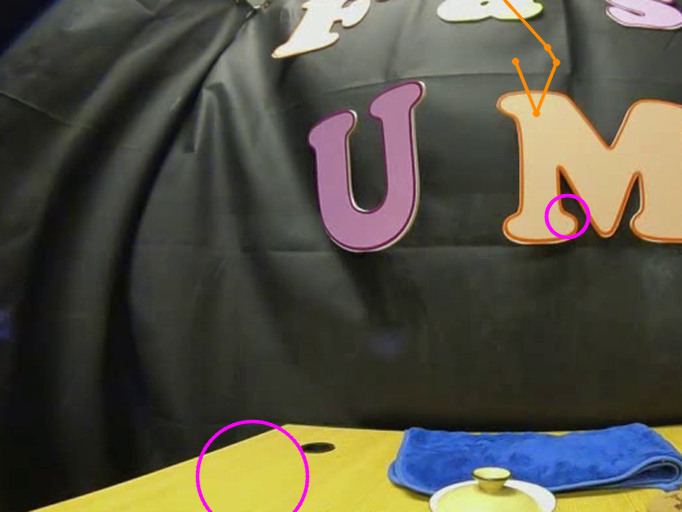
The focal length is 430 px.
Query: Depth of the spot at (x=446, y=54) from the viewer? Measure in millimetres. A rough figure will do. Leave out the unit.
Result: 723
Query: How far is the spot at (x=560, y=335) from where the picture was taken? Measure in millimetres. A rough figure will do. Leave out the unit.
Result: 562
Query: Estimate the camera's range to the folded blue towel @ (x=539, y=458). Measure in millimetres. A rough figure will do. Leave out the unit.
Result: 355
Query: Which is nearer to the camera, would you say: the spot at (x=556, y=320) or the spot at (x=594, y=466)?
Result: spot at (x=594, y=466)
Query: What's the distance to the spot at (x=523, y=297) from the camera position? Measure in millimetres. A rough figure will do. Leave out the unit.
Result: 593
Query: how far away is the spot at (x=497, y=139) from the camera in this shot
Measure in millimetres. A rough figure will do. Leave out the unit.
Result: 639
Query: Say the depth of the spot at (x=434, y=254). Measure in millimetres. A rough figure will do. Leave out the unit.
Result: 660
